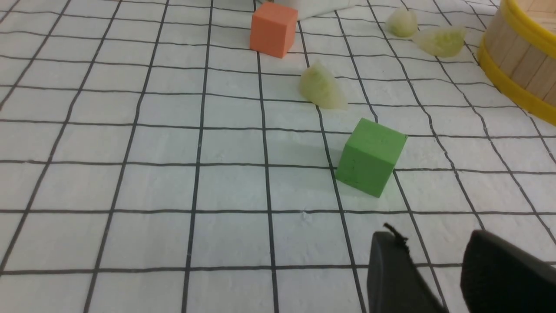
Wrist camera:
sensor-to-point 398,206 distance: 270 millimetres.
depth reading for point 305,221: 250 millimetres.
farther from viewpoint point 520,222 vs point 27,254: Point 520,222.
